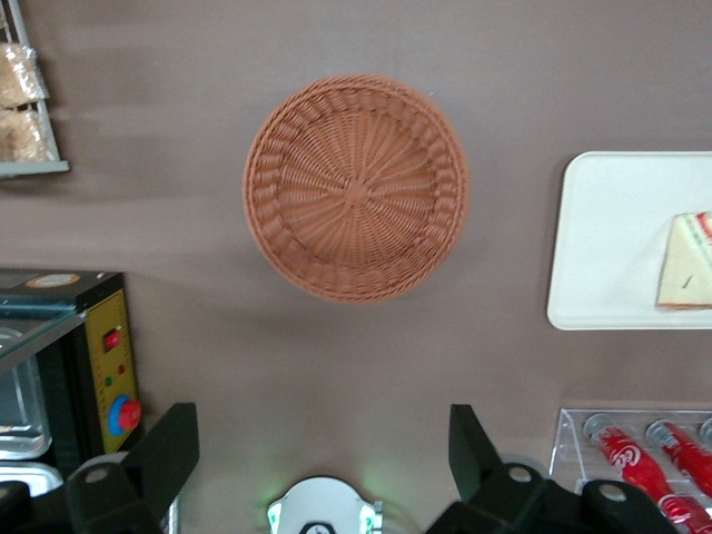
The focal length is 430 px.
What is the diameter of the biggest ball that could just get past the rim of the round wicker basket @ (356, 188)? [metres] 0.274
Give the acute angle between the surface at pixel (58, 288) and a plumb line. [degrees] 1
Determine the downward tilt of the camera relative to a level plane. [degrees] 75
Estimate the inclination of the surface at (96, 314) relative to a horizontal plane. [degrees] 89
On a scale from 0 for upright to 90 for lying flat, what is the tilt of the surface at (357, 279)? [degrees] 41
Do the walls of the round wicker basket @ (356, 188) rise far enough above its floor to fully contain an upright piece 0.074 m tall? no
